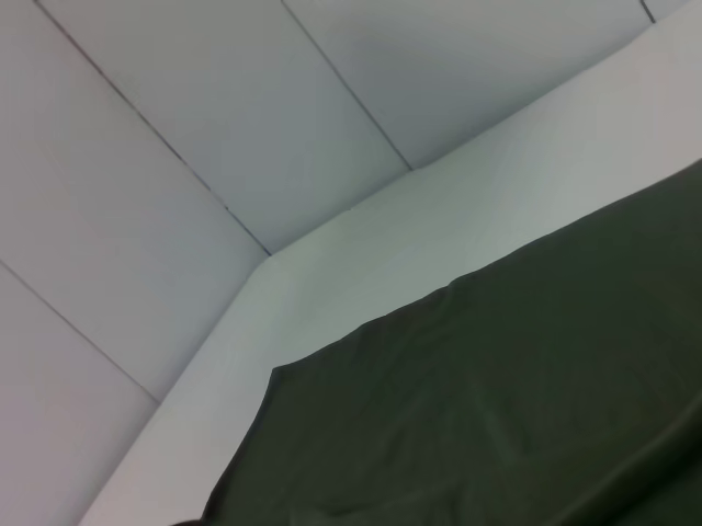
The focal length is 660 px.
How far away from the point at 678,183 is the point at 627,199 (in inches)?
1.64

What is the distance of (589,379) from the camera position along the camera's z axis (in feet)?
1.37

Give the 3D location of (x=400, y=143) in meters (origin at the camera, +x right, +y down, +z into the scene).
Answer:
(0.068, -0.192, 1.037)

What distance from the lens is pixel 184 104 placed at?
3.734ft

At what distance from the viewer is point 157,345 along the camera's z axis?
1.09m

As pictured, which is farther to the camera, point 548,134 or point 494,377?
point 548,134

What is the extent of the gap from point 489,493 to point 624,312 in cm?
15.0

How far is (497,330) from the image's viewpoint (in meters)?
0.53

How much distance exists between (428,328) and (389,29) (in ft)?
1.63

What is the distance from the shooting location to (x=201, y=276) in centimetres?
119.1

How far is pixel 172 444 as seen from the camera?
2.848 ft

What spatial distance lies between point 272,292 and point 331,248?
0.13 meters

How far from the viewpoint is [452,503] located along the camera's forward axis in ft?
1.37

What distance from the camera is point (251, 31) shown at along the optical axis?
1.00 m

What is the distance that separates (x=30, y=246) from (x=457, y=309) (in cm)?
69.0

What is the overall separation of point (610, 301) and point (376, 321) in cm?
29.1

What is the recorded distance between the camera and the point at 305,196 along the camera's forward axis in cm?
117.7

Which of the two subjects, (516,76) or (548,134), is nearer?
(548,134)

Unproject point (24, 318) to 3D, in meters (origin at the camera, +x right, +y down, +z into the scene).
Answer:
(-0.470, 0.074, 0.950)

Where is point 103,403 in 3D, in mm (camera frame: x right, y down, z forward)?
(-378, 206, 999)

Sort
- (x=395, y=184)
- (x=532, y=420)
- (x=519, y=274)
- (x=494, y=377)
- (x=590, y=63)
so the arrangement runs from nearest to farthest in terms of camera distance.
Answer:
(x=532, y=420)
(x=494, y=377)
(x=519, y=274)
(x=590, y=63)
(x=395, y=184)

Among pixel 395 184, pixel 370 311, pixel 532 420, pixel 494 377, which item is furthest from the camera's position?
pixel 395 184

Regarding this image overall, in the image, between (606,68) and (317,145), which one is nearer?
(606,68)
